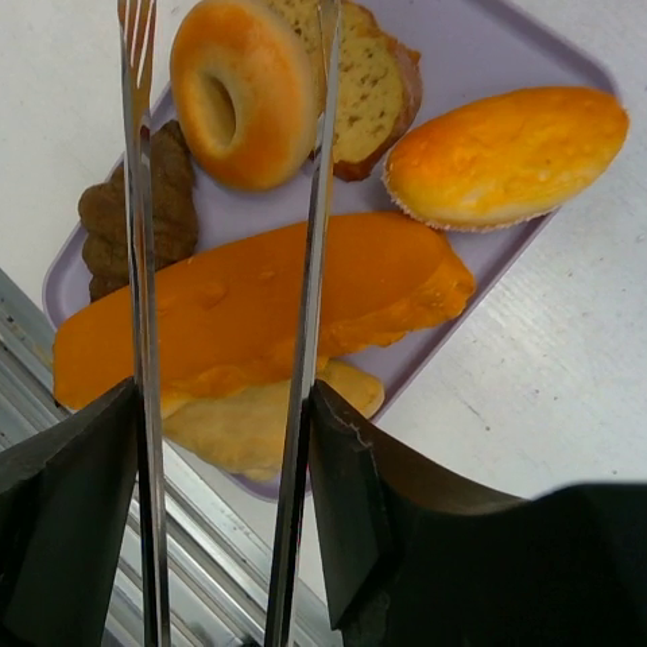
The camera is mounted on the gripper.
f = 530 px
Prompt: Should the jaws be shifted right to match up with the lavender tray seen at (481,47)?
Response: Yes.

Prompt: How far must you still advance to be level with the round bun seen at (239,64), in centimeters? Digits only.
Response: 17.8

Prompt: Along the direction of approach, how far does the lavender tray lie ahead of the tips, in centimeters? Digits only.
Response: 22.1

